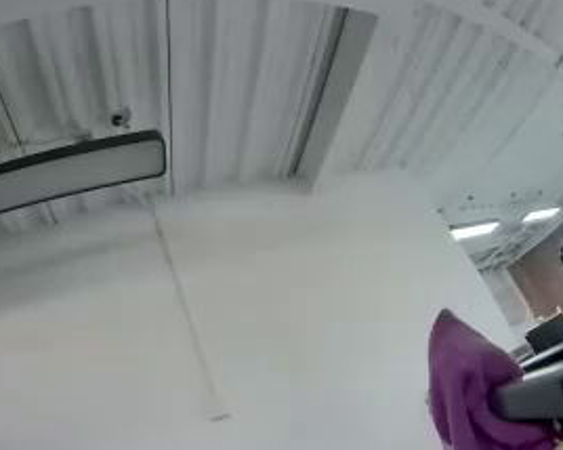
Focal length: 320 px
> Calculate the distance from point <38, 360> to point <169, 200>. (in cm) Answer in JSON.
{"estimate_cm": 117}
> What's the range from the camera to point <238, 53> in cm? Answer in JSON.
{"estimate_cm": 147}
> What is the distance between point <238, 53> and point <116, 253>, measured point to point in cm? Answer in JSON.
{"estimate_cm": 115}
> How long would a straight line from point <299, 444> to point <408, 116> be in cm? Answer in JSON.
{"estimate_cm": 215}
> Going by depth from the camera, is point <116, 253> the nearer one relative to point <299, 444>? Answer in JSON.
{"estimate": false}
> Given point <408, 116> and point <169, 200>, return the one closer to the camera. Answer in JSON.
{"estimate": "point <169, 200>"}
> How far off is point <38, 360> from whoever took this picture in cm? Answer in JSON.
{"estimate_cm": 102}
